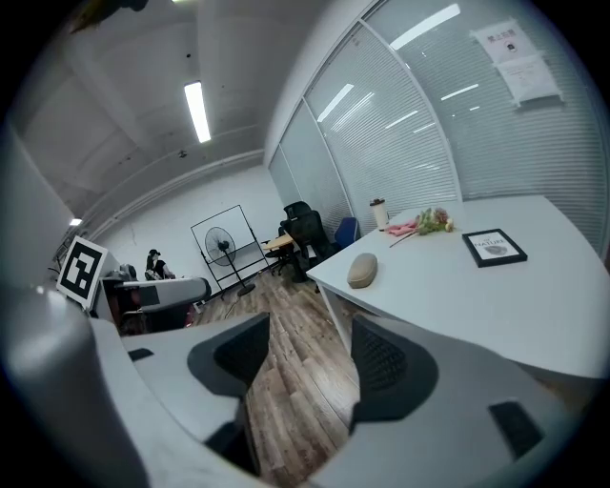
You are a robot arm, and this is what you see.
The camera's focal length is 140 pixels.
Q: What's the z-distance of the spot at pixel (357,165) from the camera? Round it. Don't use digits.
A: one hundred twenty-five centimetres
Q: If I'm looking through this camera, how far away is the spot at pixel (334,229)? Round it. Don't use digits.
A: two hundred seven centimetres
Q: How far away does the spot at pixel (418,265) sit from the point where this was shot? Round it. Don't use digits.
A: thirty-seven centimetres
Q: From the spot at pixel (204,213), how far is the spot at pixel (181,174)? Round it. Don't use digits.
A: one hundred nine centimetres
